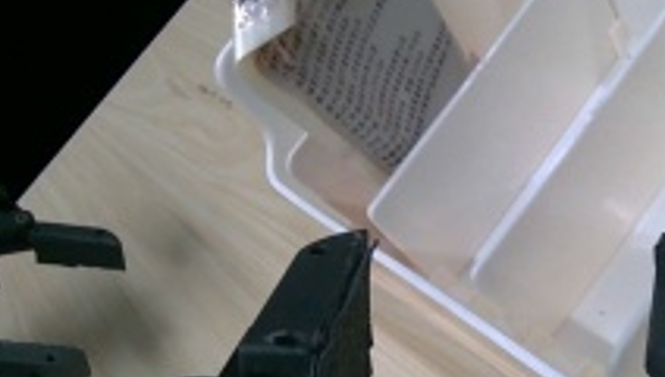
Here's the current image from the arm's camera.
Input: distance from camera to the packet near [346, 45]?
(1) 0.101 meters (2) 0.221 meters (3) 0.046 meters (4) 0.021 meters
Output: 2
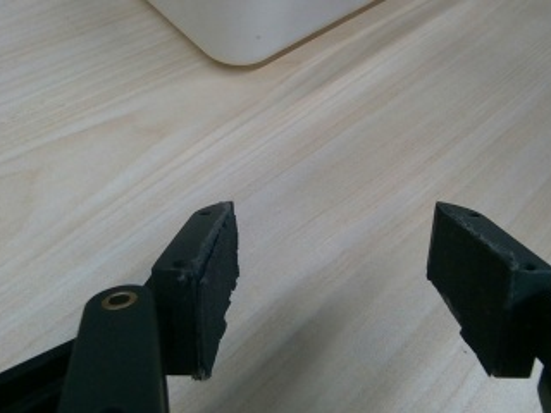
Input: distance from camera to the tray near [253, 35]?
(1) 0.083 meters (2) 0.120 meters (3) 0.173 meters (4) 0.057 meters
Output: 3
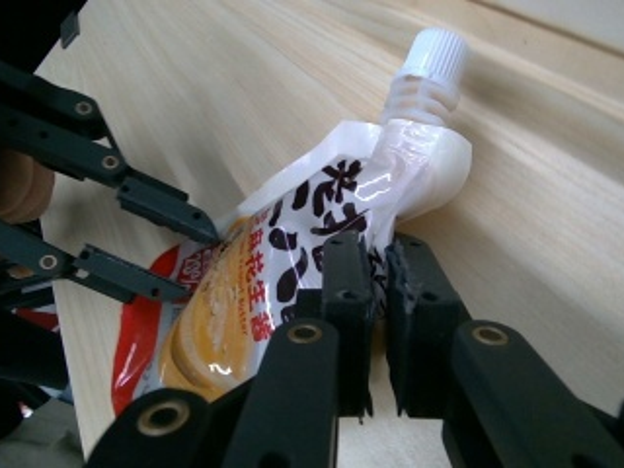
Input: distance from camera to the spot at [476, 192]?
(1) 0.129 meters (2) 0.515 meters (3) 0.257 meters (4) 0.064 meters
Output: 1
